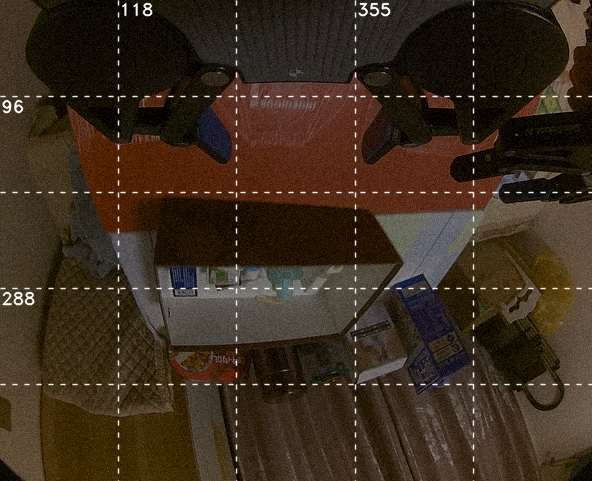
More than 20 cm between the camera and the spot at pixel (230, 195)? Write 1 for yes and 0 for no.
1

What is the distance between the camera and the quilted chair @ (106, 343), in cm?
55.4 cm

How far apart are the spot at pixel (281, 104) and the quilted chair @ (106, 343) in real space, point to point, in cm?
71.0 cm

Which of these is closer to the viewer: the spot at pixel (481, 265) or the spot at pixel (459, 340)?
The spot at pixel (459, 340)

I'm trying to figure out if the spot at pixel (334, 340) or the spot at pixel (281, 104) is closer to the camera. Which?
The spot at pixel (281, 104)

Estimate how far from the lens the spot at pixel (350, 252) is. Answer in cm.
36.3 cm

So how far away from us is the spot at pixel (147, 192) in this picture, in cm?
33.2 cm

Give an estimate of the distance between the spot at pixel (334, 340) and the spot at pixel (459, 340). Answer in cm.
31.1 cm

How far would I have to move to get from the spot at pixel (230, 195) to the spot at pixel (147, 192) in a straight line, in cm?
11.8 cm

